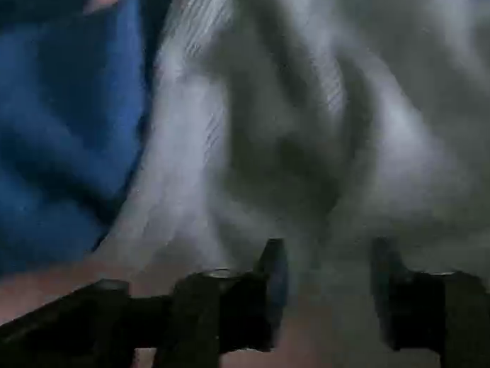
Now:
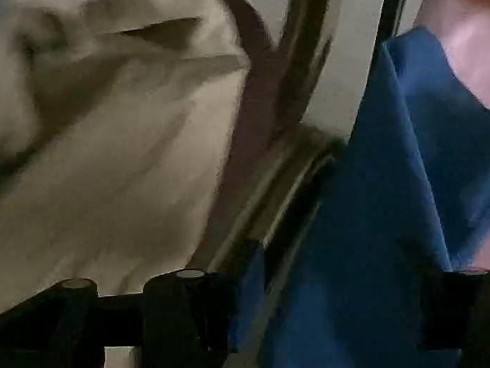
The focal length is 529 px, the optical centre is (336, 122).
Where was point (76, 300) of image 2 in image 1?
on the gripper
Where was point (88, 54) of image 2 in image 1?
out of view
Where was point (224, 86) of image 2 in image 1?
out of view
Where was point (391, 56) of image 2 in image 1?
out of view
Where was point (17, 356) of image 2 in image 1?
on the gripper
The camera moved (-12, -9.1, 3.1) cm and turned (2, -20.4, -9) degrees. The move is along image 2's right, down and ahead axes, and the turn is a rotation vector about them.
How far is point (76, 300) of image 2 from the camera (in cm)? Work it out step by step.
In image 1: it moves with the camera, so can't triangulate
Depth by eye: about 8.3 cm
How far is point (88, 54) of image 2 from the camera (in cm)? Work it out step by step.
In image 1: out of view, so can't triangulate
Depth by eye: about 19.7 cm
